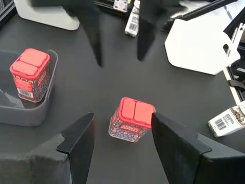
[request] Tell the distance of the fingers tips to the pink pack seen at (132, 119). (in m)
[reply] 0.176 m
